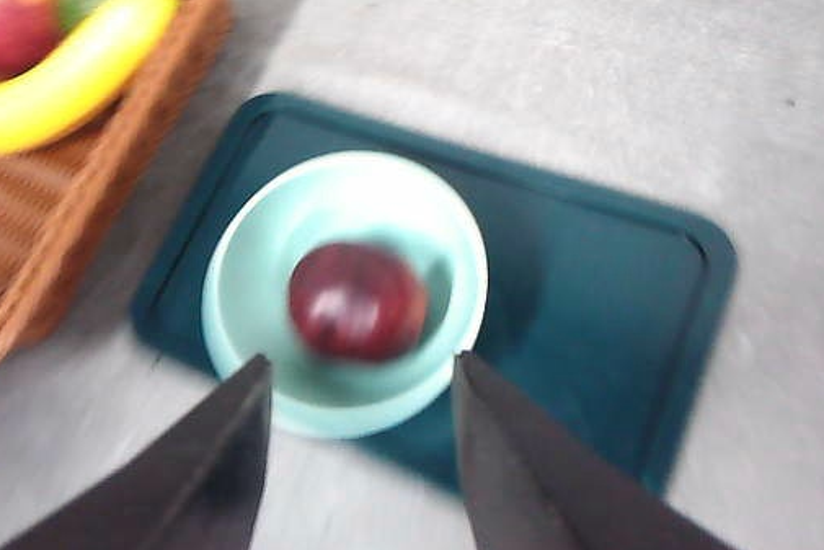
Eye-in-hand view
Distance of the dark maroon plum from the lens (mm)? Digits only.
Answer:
305
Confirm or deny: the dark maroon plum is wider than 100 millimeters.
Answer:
No.
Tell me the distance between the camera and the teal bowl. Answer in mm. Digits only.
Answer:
340
